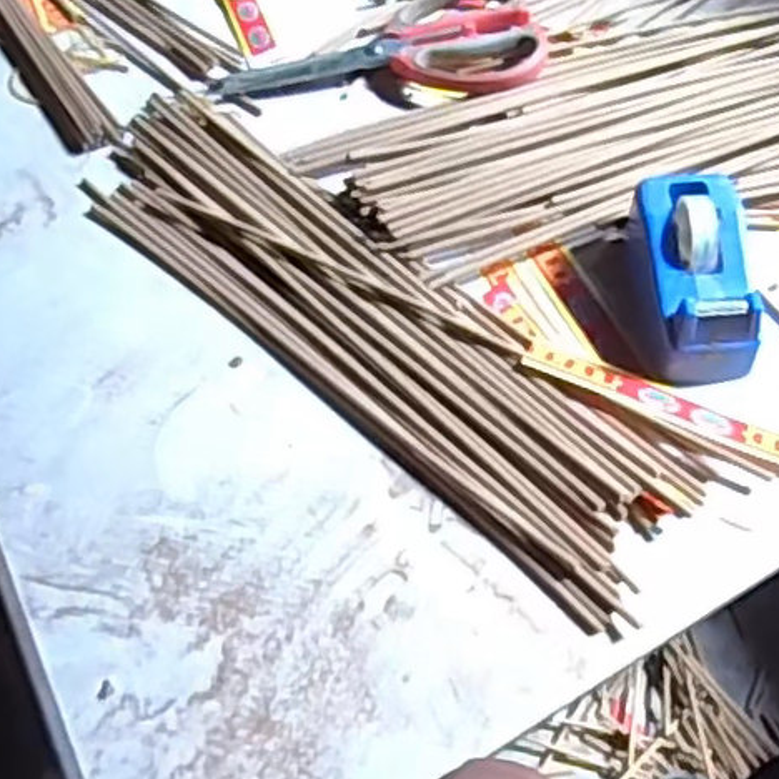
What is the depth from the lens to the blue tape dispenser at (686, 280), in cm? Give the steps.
Opposite edges: (675, 173), (717, 383)
Real size across the view: about 10.9 cm
Size in the image = sqrt((717 - 675)^2 + (383 - 173)^2) = 214 px
Focal length: about 1040 px
Depth = focal length * real size / size in the image = 1040 * 10.9 / 214 = 53.0 cm
